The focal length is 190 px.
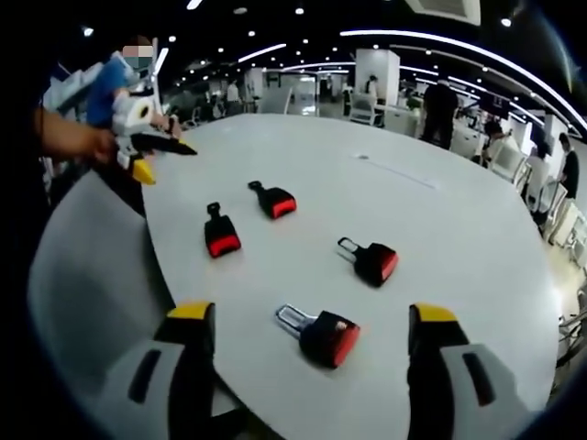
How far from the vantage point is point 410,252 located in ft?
0.896

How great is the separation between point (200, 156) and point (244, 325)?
2.311 ft

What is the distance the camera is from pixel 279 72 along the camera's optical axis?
4915mm

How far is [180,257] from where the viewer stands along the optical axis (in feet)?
0.882

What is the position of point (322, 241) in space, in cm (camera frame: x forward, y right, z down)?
(29.7, 3.0, 2.9)

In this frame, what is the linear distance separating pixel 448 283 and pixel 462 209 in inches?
10.72

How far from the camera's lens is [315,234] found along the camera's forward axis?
0.310 metres

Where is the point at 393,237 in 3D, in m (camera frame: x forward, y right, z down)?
(0.300, 0.151, 0.026)

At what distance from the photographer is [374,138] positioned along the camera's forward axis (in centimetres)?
81.1

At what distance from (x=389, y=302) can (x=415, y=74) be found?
644.2 centimetres

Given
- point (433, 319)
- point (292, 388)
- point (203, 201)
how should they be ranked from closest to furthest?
point (433, 319) < point (292, 388) < point (203, 201)

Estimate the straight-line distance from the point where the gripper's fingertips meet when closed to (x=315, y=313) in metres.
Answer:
0.092

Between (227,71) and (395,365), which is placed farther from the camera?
(227,71)

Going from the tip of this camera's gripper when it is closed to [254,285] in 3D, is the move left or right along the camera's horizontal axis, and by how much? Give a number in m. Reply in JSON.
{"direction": "left", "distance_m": 0.066}

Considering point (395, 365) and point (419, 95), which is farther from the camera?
point (419, 95)

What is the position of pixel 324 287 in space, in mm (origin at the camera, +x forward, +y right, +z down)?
(234, 27, 82)

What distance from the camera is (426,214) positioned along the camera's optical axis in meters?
0.352

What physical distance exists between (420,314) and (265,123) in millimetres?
1285

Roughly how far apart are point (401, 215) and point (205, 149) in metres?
0.797

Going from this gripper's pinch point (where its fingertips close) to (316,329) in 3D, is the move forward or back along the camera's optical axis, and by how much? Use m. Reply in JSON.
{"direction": "forward", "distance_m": 0.036}

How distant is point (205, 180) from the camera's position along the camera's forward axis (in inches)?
19.12

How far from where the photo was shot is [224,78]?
14.880 feet

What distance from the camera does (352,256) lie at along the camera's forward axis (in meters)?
0.273

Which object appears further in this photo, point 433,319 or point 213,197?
point 213,197

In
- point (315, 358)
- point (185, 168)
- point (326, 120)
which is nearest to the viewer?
point (315, 358)

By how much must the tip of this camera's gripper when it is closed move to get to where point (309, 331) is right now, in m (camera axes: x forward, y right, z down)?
(0.038, 0.002, 0.041)

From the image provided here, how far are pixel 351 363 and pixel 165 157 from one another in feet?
3.456
